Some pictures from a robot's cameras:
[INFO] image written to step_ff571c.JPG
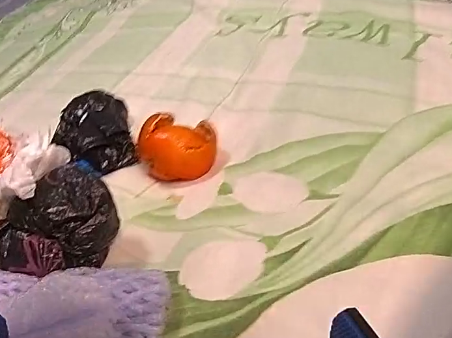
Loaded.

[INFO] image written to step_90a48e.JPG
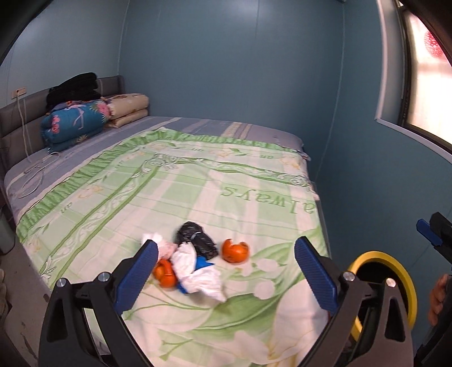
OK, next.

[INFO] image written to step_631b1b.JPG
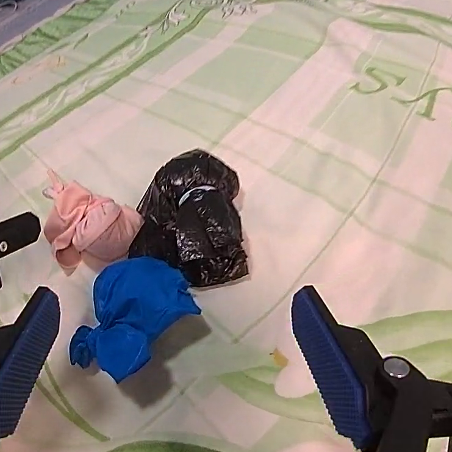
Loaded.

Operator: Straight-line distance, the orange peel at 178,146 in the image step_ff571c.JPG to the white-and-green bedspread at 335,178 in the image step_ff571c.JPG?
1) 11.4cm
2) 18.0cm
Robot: 1
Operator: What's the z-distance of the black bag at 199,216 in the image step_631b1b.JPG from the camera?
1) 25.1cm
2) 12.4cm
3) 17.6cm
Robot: 1
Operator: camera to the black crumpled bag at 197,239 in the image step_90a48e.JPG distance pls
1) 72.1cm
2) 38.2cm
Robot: 2
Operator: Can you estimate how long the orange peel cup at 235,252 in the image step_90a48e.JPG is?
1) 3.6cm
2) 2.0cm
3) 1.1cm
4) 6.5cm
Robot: 4
